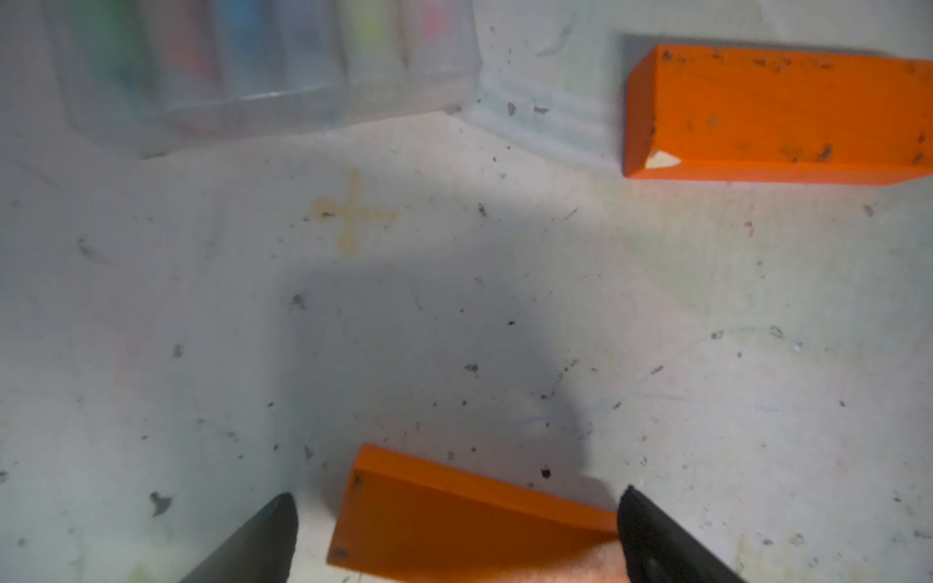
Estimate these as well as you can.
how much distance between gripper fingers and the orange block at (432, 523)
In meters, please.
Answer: Looks like 0.009 m.
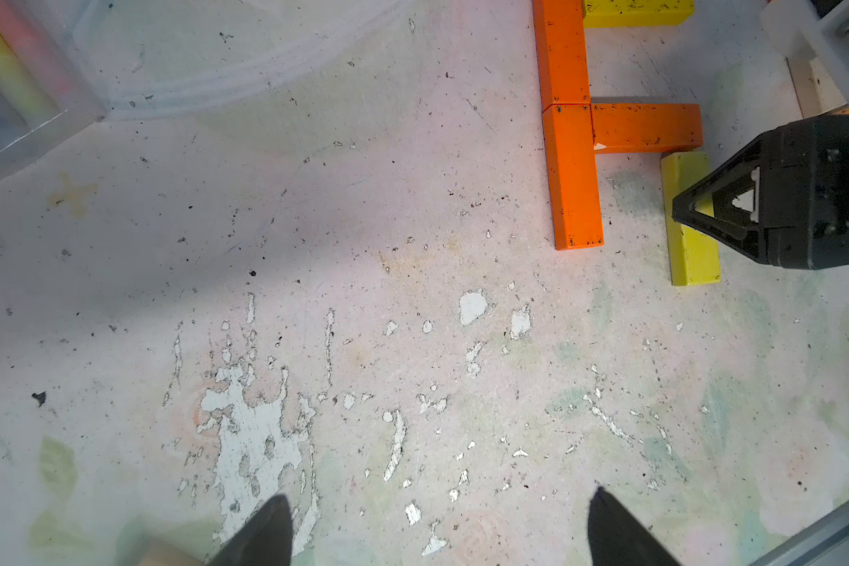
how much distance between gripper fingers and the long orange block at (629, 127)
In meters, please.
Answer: Looks like 0.262 m.
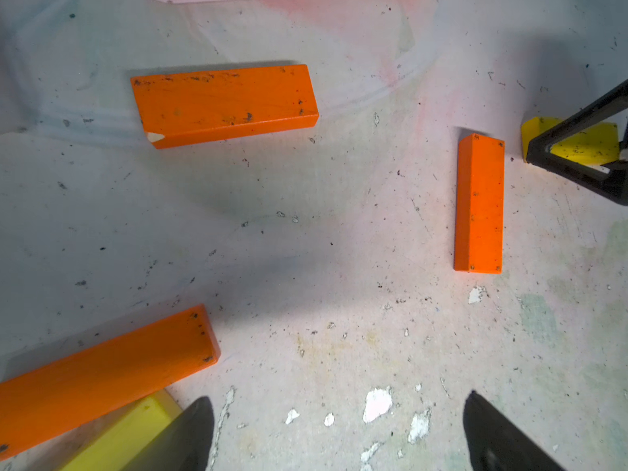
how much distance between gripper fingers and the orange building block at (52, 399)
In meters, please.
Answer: Looks like 0.128 m.
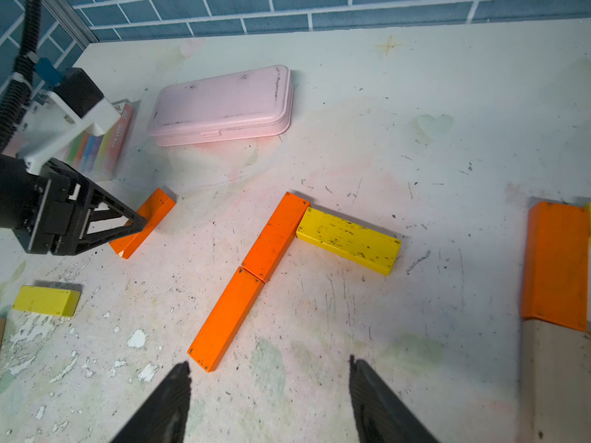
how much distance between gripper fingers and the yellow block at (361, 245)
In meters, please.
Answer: Looks like 0.163 m.
